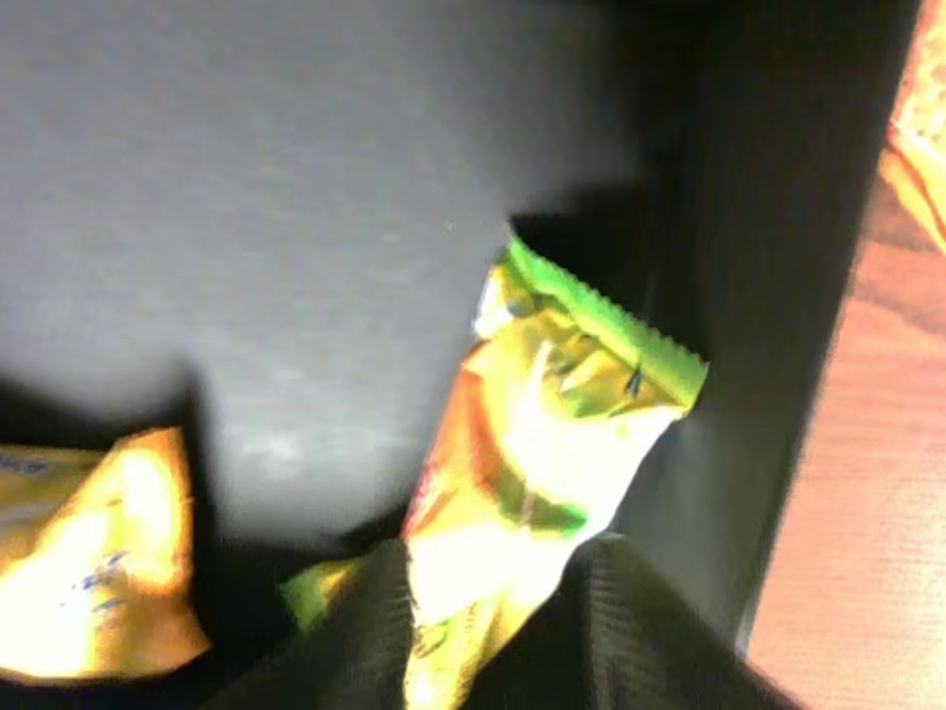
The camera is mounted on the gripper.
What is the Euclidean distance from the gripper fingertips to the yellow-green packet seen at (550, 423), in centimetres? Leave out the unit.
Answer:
4.0
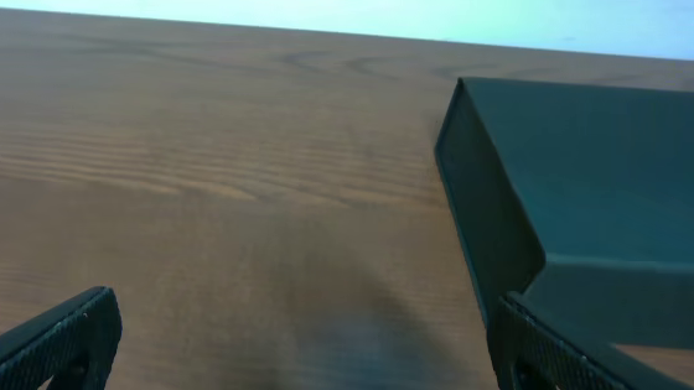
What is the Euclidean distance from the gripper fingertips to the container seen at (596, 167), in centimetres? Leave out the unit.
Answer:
24.4
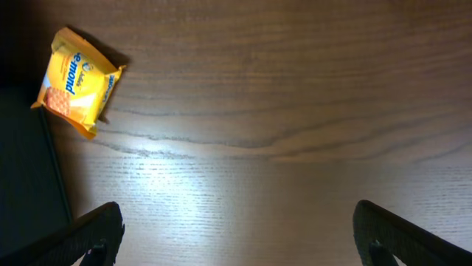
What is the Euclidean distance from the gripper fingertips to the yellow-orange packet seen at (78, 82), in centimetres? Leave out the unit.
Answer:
18.9
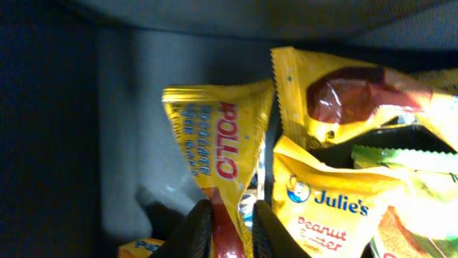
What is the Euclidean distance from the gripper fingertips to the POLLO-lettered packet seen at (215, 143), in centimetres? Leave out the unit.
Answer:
2.8
